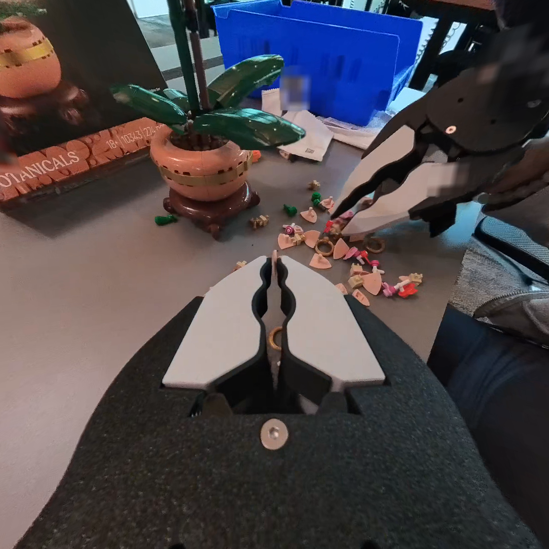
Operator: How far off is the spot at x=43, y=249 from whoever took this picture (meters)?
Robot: 0.202 meters
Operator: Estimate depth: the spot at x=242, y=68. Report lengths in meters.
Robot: 0.184 meters
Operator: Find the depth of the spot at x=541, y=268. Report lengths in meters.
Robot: 0.313 meters
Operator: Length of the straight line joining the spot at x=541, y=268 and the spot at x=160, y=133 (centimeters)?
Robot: 48.3 centimeters
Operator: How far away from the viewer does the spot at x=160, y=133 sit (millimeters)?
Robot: 185 millimeters
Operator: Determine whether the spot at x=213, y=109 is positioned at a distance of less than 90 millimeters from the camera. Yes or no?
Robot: No
